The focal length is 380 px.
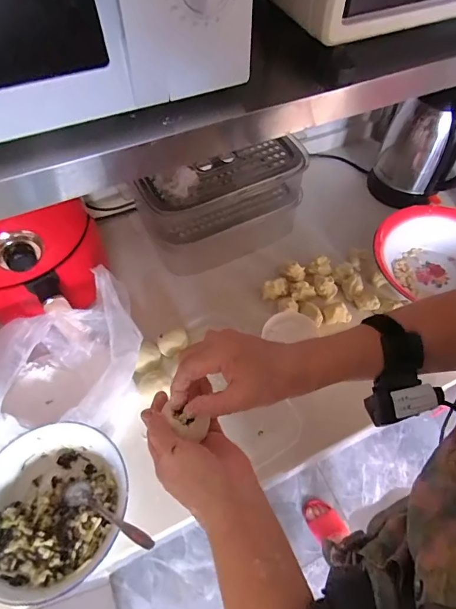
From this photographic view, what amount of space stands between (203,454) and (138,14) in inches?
13.86

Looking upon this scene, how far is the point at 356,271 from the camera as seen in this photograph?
740mm

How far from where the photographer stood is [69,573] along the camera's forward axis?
459 millimetres

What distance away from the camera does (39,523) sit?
486 millimetres

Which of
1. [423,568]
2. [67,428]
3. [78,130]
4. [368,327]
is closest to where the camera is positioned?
[423,568]

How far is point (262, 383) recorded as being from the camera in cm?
34.4

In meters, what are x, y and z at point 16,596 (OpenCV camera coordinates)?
(-0.241, 0.332, 0.448)

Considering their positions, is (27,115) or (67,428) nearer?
(27,115)

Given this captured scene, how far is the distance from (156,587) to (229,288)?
1017 millimetres

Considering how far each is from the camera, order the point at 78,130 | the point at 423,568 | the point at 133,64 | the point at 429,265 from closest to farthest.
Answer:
the point at 423,568 → the point at 133,64 → the point at 78,130 → the point at 429,265

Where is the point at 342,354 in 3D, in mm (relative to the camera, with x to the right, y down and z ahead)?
(108, 47, 357)

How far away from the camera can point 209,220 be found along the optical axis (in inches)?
27.52

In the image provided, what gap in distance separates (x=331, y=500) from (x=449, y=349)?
1.12m

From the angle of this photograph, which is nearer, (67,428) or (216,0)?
(216,0)

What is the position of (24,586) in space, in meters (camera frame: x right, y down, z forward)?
(-0.238, 0.329, 0.459)

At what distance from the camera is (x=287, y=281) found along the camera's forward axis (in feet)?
2.30

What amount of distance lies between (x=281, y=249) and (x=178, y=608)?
3.623 ft

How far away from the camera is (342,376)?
0.35 m

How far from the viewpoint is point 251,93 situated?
1.740 ft

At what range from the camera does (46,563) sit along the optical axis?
0.47 meters

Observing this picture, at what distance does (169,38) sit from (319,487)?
134.3cm

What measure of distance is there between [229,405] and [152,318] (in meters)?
0.37

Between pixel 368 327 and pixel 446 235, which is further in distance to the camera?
pixel 446 235
